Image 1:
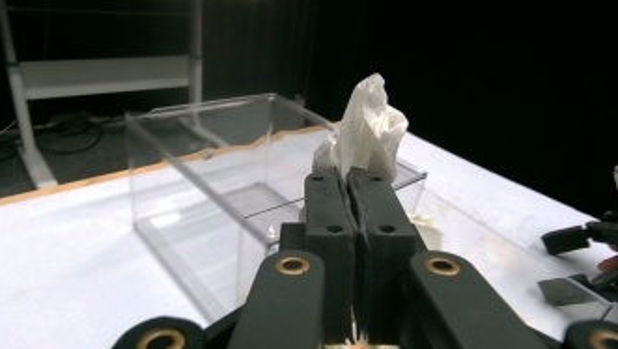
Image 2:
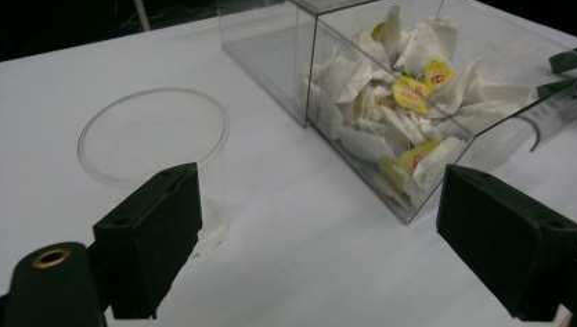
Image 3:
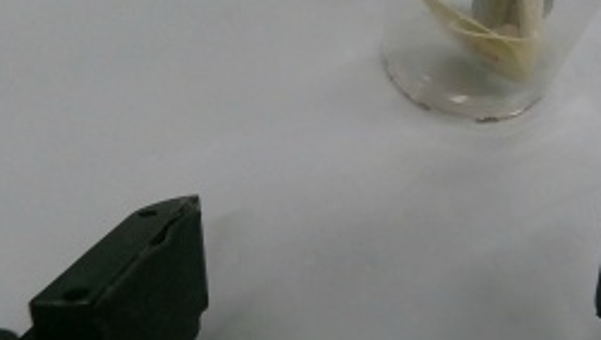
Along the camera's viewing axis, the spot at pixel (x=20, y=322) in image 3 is eleven centimetres out.
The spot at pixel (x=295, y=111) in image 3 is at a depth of fourteen centimetres.
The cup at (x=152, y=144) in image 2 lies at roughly eighteen centimetres from the camera.
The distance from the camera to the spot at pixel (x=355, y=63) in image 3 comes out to fifteen centimetres.
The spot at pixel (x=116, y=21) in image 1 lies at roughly one hundred seventy-three centimetres from the camera.
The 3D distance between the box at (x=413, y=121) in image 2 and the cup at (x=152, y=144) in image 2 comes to seventeen centimetres.
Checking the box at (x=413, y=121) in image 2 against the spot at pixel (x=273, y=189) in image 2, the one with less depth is the box at (x=413, y=121) in image 2.
